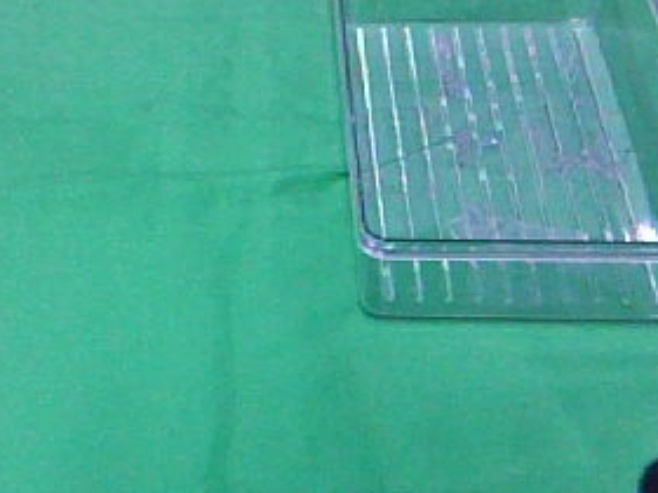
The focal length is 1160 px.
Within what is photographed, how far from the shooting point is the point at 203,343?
1.415 feet

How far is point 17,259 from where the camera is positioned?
44.9 cm

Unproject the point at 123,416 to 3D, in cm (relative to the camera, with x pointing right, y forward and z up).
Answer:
(-7.3, 40.8, -6.1)

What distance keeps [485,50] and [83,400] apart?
256 mm

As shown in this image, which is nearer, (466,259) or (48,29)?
(466,259)

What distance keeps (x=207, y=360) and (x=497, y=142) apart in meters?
0.167

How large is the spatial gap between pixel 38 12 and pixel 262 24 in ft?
0.352

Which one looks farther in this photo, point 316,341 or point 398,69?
point 398,69

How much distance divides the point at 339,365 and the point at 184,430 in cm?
6.3

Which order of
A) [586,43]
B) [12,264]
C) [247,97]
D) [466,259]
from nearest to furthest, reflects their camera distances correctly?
[466,259]
[12,264]
[247,97]
[586,43]

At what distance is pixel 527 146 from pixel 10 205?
220mm

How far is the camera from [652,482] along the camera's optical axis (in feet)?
0.403

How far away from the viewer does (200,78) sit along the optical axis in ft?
1.717

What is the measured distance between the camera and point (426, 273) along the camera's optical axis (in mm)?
434

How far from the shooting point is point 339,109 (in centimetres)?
51.5

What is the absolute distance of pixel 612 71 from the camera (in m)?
0.543

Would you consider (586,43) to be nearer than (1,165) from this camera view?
No

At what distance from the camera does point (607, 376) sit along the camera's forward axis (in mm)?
439

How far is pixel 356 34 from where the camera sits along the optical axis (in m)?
0.550

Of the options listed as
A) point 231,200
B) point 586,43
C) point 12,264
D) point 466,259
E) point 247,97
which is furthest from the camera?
point 586,43

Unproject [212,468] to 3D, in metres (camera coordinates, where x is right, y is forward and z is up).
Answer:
(-0.040, 0.399, -0.077)

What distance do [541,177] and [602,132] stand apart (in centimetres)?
4.0

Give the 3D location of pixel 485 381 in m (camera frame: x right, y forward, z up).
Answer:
(0.056, 0.433, -0.049)
